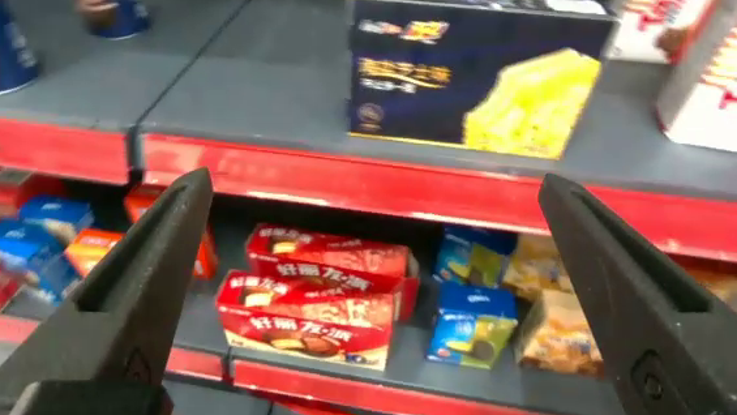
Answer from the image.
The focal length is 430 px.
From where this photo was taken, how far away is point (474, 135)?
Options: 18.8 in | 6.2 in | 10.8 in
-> 10.8 in
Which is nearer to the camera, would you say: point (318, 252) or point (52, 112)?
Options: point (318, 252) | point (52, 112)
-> point (52, 112)
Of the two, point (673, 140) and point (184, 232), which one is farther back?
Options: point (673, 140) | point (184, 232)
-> point (673, 140)
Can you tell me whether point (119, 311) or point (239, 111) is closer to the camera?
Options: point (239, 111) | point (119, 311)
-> point (119, 311)
